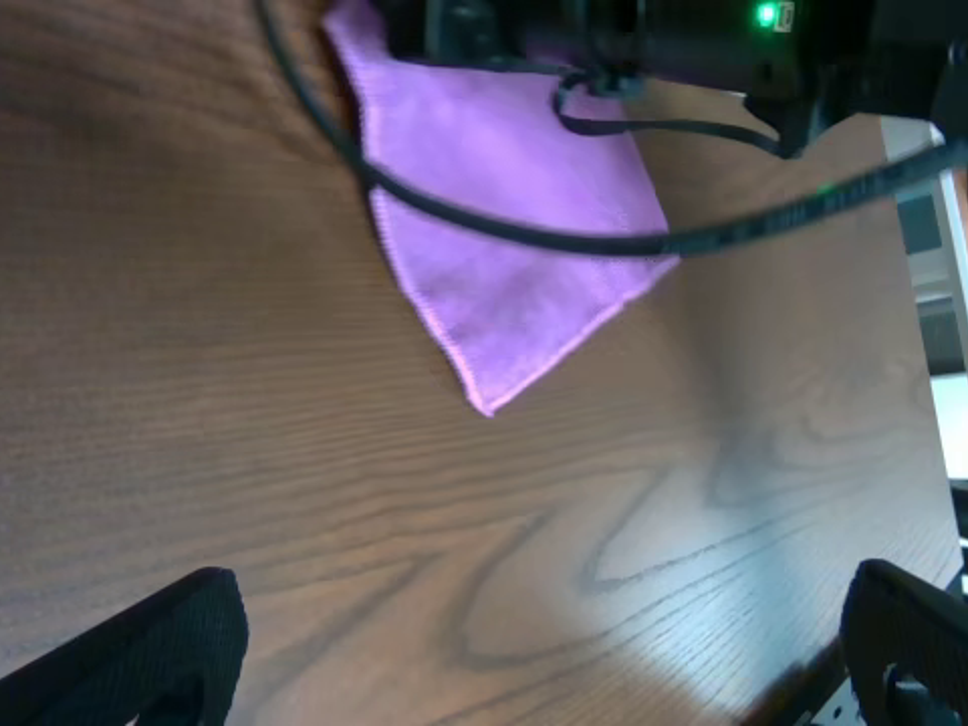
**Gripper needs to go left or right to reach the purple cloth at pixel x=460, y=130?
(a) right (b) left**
(b) left

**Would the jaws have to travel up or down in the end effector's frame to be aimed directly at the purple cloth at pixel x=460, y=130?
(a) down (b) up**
(b) up

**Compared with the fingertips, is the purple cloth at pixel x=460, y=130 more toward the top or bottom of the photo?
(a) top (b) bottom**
(a) top

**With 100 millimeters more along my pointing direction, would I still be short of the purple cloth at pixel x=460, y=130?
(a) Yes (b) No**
(a) Yes

